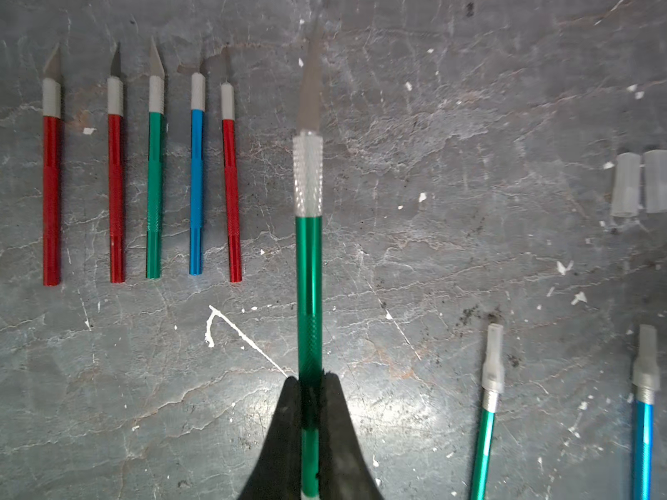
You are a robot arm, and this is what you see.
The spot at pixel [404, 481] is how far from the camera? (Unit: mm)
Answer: 202 mm.
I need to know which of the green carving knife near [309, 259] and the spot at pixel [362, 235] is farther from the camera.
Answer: The spot at pixel [362, 235].
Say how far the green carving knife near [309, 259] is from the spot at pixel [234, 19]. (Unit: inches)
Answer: 6.8 in.
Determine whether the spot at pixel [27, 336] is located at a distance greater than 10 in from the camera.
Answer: No.
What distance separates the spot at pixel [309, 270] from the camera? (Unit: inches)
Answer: 3.2 in.
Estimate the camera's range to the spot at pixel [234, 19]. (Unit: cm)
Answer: 16.7 cm.
